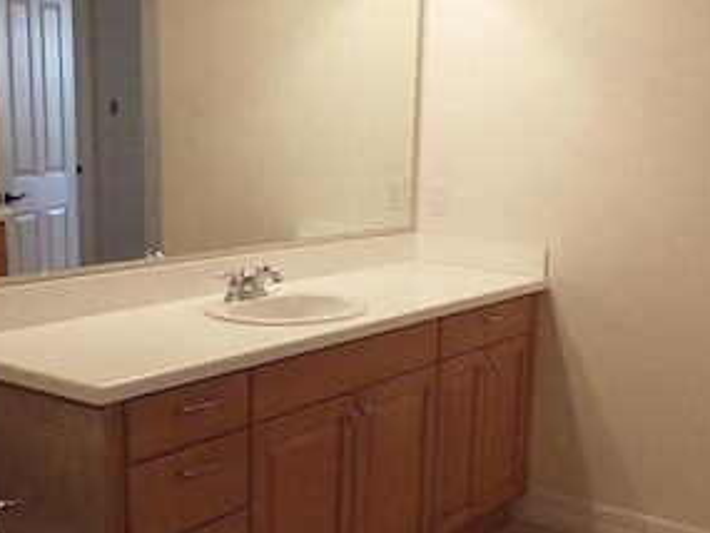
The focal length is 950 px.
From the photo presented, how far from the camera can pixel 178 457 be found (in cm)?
190

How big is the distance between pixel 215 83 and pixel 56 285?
74cm

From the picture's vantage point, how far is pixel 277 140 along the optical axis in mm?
2846

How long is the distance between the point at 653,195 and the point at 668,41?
1.45 feet

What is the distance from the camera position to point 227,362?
6.42 ft

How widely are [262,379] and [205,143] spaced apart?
2.73ft

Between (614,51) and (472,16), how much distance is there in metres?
0.51

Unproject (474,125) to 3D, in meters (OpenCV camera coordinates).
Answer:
(0.39, -0.46, 3.09)

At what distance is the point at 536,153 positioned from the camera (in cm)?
296

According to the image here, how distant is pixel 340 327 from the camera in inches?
88.2

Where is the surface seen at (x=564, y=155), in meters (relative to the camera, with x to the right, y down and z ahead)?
(0.65, -0.34, 2.91)

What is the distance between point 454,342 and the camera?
2645mm

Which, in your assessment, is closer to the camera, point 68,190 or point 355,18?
point 68,190

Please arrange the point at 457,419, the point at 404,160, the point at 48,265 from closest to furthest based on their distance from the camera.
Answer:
the point at 48,265 → the point at 457,419 → the point at 404,160

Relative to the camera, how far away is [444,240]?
3210 mm

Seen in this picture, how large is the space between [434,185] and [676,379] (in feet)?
3.38

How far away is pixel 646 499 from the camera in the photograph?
113 inches

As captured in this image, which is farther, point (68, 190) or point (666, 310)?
point (666, 310)

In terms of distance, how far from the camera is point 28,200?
2202mm

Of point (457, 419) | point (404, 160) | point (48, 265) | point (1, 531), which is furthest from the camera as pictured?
point (404, 160)

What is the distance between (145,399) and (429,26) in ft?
5.94

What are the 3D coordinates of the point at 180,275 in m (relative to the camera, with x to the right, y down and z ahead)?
(-0.44, 0.03, 2.54)
